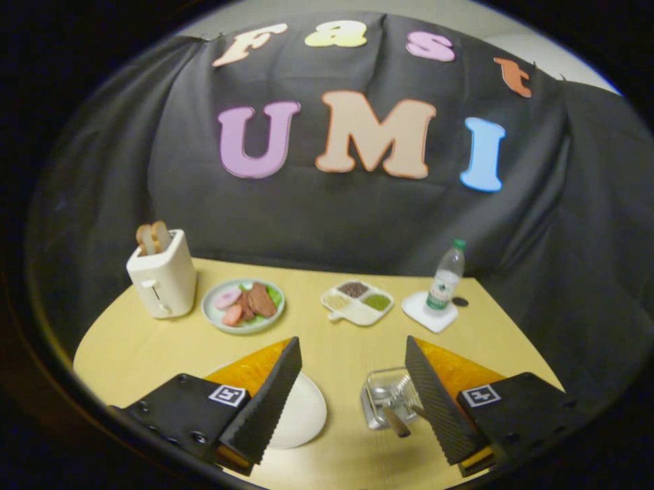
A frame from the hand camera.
Question: depth from camera for the white coaster
Measure in cm.
Answer: 50.2 centimeters

Question: Is the distance from the camera to the divided snack tray greater than the distance to pixel column 285, row 275? True or false?
Answer: false

Question: How far back from the lens is pixel column 190, row 293? Measure in cm.
Answer: 48.8 centimeters

Question: Checking: how far is pixel column 331, row 148 from my camera right now? Measure in cm.
Answer: 63.8 centimeters

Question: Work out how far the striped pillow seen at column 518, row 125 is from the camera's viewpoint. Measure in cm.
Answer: not in the image

Question: At which pixel can you see the yellow table, and how far away, in cm?
Answer: column 343, row 341, 43.1 centimeters

Question: Would you say the white plate seen at column 304, row 416 or pixel column 351, row 223 is farther from the camera?
Answer: pixel column 351, row 223

